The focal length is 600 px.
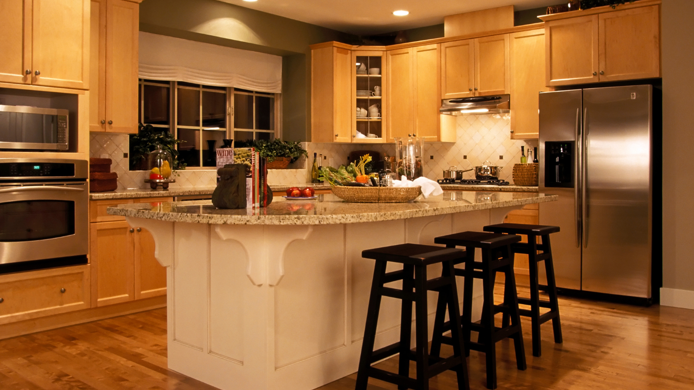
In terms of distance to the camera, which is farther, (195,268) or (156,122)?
(156,122)

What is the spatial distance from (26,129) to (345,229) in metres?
2.25

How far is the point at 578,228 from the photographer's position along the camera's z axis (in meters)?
4.84

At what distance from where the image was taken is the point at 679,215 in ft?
15.1

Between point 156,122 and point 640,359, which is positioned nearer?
point 640,359

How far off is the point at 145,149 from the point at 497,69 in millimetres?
3299

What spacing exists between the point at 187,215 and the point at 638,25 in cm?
404

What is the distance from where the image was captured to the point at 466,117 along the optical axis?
252 inches

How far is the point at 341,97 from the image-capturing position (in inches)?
252

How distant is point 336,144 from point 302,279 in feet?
13.7

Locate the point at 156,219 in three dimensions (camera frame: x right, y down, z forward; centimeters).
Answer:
(-84, 11, 266)

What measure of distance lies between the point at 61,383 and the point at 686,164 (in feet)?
14.6

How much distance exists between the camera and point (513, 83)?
5647 mm

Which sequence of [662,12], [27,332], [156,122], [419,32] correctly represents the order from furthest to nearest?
1. [419,32]
2. [156,122]
3. [662,12]
4. [27,332]

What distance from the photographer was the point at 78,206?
157 inches

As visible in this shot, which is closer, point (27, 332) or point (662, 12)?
point (27, 332)

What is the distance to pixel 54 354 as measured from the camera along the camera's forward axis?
11.1 feet

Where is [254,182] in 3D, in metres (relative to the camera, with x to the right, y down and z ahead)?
(-0.42, -0.06, 2.72)

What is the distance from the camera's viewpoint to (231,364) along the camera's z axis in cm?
277

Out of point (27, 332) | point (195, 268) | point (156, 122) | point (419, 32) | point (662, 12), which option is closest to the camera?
point (195, 268)

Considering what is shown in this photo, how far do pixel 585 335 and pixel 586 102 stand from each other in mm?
1944

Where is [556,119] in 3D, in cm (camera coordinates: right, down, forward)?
(172, -62, 496)

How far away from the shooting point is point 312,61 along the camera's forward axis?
645 centimetres
